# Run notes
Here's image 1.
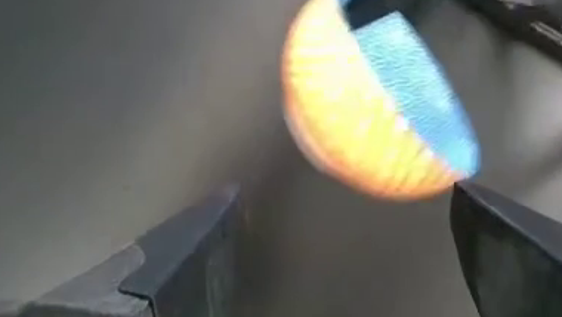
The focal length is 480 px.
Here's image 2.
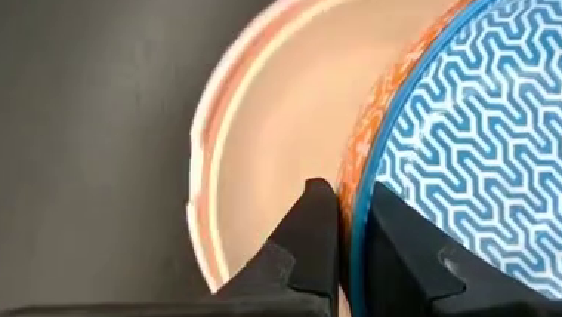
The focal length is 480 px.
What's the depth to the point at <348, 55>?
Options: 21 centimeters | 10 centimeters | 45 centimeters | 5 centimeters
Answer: 21 centimeters
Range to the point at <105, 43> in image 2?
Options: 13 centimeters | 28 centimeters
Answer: 28 centimeters
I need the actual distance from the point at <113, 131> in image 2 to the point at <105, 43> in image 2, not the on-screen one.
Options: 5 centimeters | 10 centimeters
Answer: 5 centimeters
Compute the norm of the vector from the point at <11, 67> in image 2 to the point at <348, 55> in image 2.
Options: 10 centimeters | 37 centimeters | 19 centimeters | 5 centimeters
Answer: 19 centimeters
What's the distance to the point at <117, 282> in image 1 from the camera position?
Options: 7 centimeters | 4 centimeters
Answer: 7 centimeters
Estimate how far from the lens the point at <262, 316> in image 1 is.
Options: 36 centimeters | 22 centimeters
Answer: 36 centimeters
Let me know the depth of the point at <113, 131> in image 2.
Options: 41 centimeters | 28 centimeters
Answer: 28 centimeters
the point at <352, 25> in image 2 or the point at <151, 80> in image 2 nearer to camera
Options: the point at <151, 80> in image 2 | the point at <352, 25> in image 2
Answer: the point at <352, 25> in image 2
